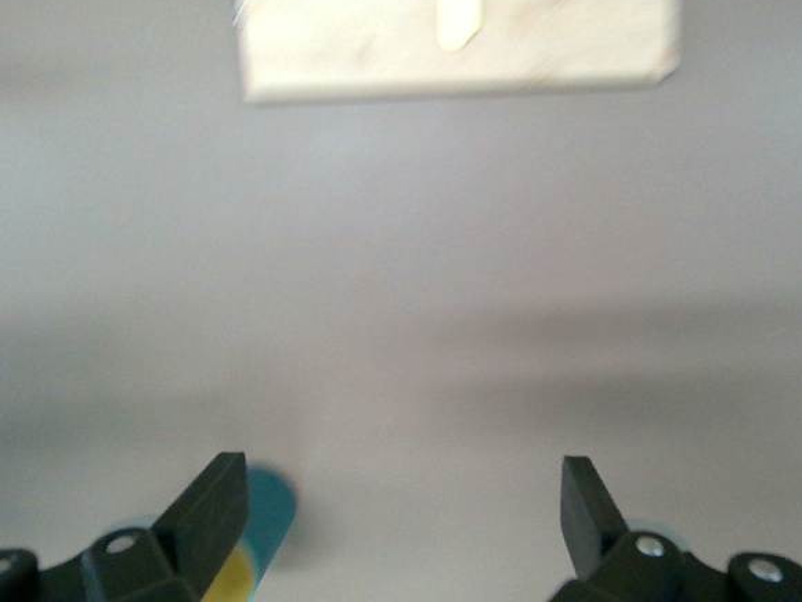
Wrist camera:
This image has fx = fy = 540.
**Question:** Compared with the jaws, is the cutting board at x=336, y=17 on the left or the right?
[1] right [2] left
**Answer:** 2

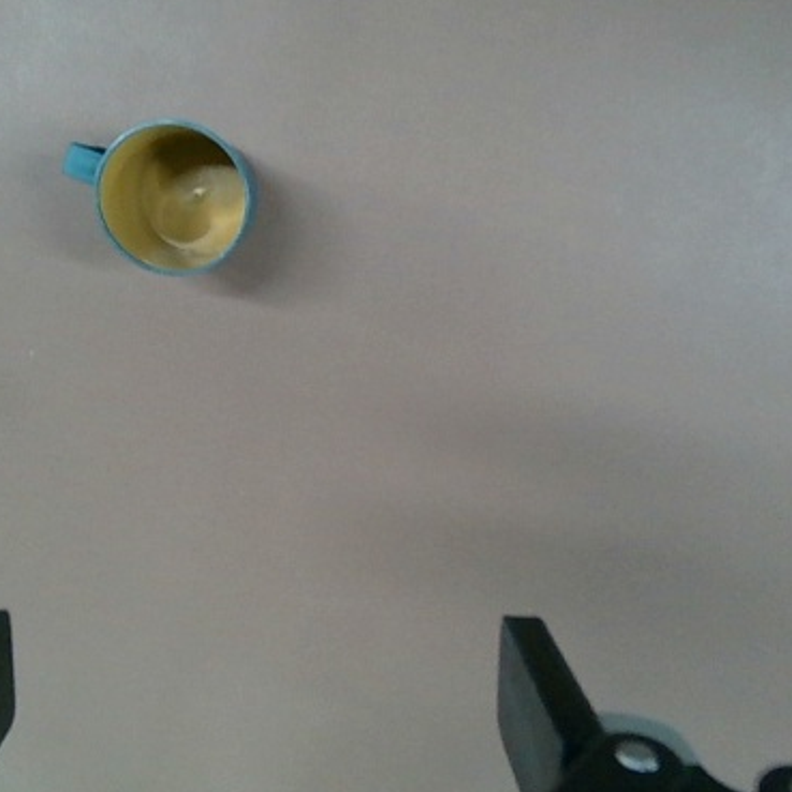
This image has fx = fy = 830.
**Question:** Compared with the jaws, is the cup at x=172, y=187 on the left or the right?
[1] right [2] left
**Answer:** 2

